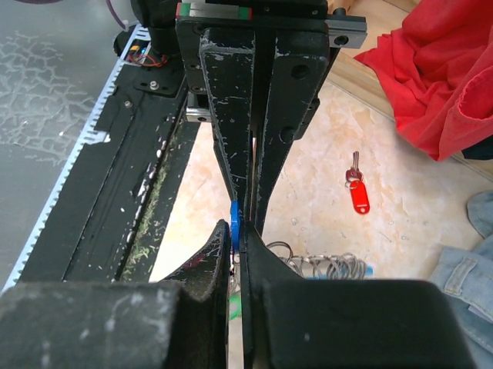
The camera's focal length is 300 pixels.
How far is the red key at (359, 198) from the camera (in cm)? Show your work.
True size ≈ 4.9 cm
Edges: (355, 180), (363, 213)
Size in the image = √((363 − 355)² + (213 − 180)²) = 34 px
Depth = focal length × true size / size in the image = 300 × 4.9 / 34 = 43.2 cm
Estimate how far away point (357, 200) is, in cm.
41.4
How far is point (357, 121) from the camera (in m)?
0.46
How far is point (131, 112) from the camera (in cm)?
46.0
